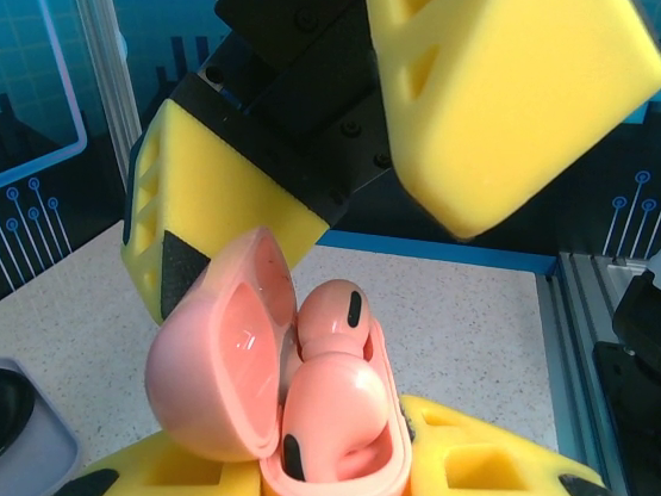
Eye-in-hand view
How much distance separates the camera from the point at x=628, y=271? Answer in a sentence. I'd say 645 millimeters.
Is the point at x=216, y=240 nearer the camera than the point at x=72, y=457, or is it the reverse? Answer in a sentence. The closer one is the point at x=216, y=240.
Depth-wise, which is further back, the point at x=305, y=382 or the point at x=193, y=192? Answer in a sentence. The point at x=193, y=192 is the more distant one.
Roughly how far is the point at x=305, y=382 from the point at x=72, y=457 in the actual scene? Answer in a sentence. The distance is about 445 millimeters.
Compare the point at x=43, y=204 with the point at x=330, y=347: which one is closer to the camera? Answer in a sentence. The point at x=330, y=347 is nearer the lens.
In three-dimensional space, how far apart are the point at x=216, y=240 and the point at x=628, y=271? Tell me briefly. Around 698 millimeters, point to point.
